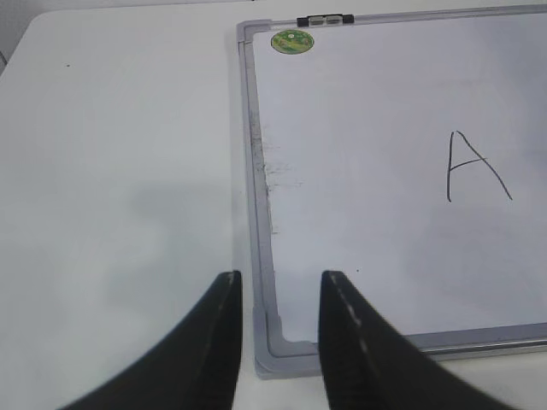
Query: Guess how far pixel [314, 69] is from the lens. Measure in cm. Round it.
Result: 51 centimetres
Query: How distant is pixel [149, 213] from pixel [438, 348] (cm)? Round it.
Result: 26 centimetres
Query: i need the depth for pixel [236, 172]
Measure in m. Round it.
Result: 0.41 metres
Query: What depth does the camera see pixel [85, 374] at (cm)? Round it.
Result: 30 centimetres
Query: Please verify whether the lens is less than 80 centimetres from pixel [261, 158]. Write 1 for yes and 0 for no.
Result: 1
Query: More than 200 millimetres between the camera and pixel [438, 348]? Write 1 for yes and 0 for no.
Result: 1
